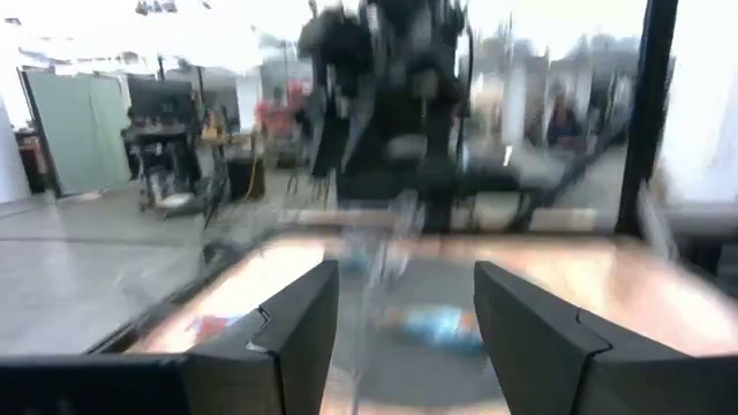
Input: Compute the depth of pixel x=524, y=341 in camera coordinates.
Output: That's 0.08 meters.
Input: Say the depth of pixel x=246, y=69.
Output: I'd estimate 4.03 meters.
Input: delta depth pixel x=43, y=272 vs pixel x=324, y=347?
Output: 2.40 meters more distance.
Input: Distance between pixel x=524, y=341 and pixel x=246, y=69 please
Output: They're about 4.47 meters apart.
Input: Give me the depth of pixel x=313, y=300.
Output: Its depth is about 0.08 meters.
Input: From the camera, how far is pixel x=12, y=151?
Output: 3.86 meters.
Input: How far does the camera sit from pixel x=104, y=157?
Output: About 3.94 meters.
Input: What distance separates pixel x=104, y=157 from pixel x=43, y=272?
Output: The distance is about 1.86 meters.
